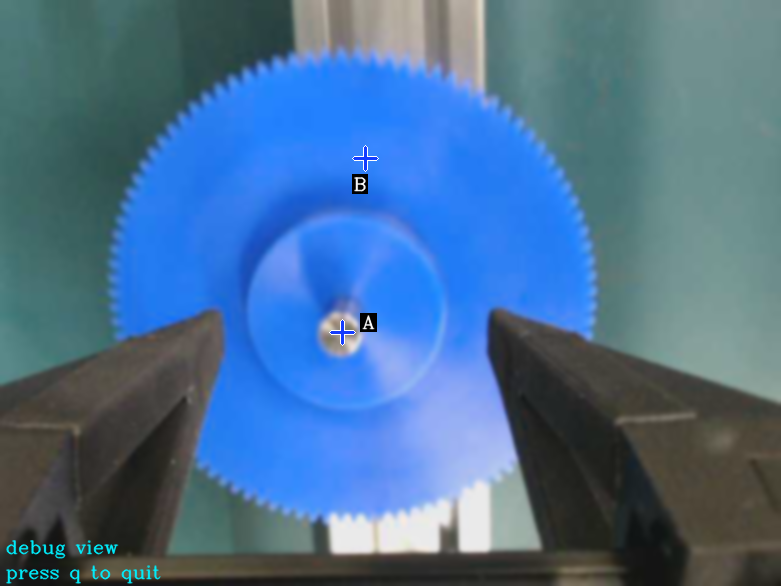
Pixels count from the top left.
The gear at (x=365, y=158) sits 228 millimeters from the camera.
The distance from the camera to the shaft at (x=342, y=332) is 216 millimeters.
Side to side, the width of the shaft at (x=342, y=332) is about 12 millimeters.
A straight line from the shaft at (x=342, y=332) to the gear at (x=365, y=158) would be 52 millimeters long.
